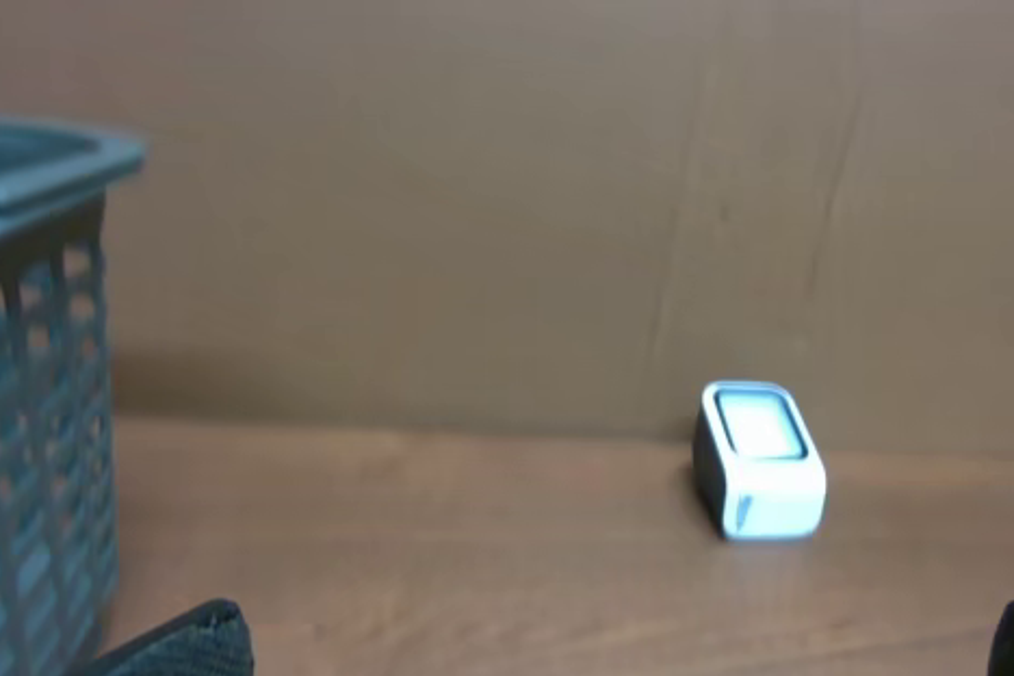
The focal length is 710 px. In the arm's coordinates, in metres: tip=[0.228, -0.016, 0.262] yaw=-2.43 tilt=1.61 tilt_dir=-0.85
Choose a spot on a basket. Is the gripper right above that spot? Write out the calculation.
Basket: pixel (14, 549)
Where the gripper would land: below the image
Offset right in the image ≈ -0.221 m
Offset up in the image ≈ 0.157 m
Image right, in the arm's axes = (cos(yaw), sin(yaw)) = (cos(-2.43), sin(-2.43)) = (-0.757, -0.653)
Image up, in the arm's axes = (-sin(yaw), cos(yaw)) = (0.653, -0.757)
Move = offset right × image right + offset up × image up = -0.221 × (-0.757, -0.653) + 0.157 × (0.653, -0.757) = (0.270, 0.025) m
New position = tip + move = (0.228, -0.016) + (0.270, 0.025) = (0.498, 0.009) m
Length of the move = √(0.270² + 0.025²) = 0.271 m
Lined up (within 0.02 m)? 0.271 ≥ 0.02, so no
